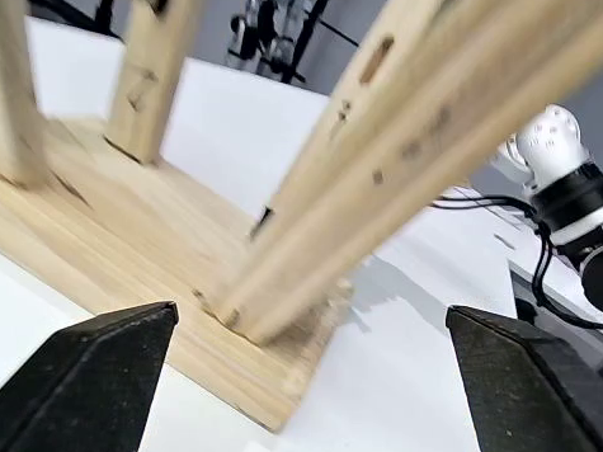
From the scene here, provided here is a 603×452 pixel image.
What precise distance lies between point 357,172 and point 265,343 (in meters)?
0.110

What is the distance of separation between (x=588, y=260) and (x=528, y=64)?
11.19 inches

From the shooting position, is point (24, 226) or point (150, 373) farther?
point (24, 226)

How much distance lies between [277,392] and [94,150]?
208 mm

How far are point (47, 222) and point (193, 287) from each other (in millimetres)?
75

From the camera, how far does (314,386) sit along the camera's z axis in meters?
0.217

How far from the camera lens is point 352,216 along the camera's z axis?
0.494ft

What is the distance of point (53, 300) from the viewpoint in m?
0.186

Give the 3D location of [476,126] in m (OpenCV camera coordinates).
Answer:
(0.055, -0.031, 0.124)

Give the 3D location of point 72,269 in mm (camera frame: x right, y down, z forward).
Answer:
(-110, 22, 191)

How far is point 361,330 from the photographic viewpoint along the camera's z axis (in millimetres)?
288

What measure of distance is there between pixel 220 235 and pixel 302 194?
0.134 meters

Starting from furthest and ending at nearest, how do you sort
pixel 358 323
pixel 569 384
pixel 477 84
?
pixel 358 323 > pixel 477 84 > pixel 569 384

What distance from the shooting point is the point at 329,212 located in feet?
0.501

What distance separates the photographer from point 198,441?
0.157 m

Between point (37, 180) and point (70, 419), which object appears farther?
point (37, 180)

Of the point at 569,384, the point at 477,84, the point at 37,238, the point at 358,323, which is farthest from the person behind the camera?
the point at 358,323

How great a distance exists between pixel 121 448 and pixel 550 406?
0.250 ft

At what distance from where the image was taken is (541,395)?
0.056 meters

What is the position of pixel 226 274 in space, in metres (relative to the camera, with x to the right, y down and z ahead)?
(-0.038, 0.025, 0.194)

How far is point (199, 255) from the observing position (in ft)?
0.790

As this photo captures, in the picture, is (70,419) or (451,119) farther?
(451,119)

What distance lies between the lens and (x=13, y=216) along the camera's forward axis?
0.641 feet
